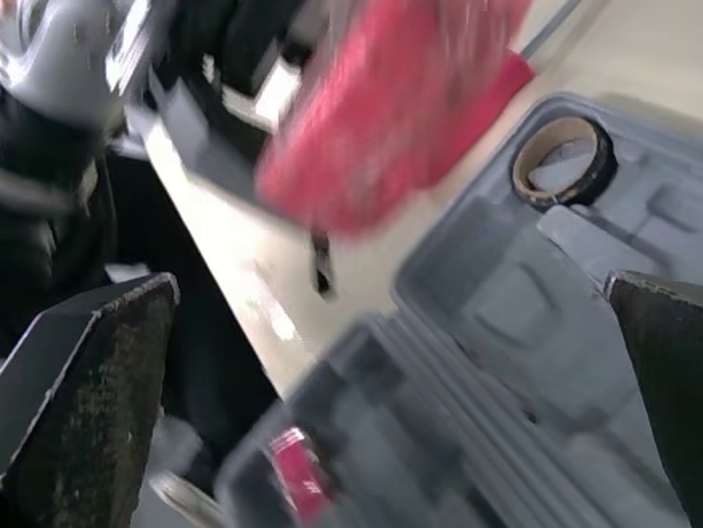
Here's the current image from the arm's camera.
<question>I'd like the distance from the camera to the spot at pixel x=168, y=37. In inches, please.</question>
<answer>It's about 5.8 in away.</answer>
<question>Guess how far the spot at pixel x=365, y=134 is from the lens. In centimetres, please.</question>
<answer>Approximately 10.1 cm.</answer>
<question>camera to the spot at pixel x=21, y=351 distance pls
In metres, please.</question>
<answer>About 0.067 m.</answer>
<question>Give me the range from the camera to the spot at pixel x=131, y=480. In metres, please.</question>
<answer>About 0.077 m from the camera.</answer>
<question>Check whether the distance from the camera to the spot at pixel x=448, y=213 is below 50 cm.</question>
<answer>Yes</answer>
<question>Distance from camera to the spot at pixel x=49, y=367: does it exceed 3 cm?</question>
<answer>Yes</answer>
